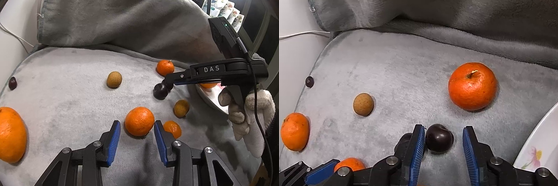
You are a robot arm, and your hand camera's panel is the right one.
<question>Which one is more distant from the lens: the dark plum at (439, 142) or the floral plate at (552, 130)?</question>
<answer>dark plum</answer>
<question>How broad is the dark plum at (439, 142) (cm)?</question>
<answer>2.5</answer>
<question>How distant is the dark plum at (439, 142) from the floral plate at (552, 130) (cm)?</question>
<answer>8.7</answer>
